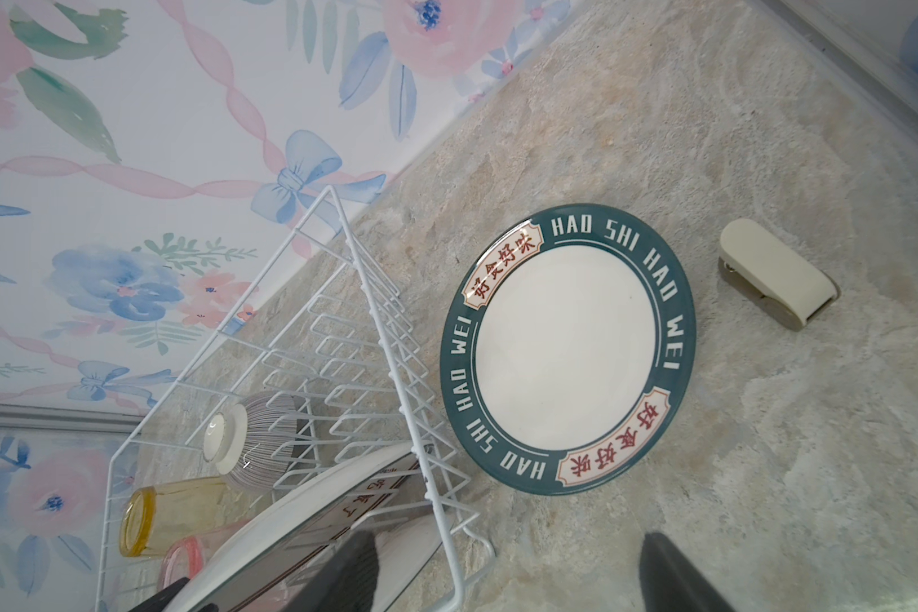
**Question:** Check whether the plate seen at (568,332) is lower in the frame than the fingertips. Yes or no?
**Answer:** No.

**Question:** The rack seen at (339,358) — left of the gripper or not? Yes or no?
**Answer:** yes

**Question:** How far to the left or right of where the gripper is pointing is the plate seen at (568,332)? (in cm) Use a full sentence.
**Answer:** To line the gripper up with the plate seen at (568,332), it needs to move 4.9 centimetres to the right.

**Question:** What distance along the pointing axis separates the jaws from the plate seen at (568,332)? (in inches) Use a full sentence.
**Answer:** In the gripper's forward direction, the gap from the tips to the plate seen at (568,332) measures 7.8 inches.

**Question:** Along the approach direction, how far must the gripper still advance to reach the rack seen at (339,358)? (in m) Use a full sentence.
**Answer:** Along the gripper's pointing direction, the rack seen at (339,358) lies ahead of the fingertips by 0.320 metres.

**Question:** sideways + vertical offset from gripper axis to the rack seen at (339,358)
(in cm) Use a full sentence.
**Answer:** To center the rack seen at (339,358) on the tool axis, the gripper moves 18.9 centimetres to the left and 13.1 centimetres down.

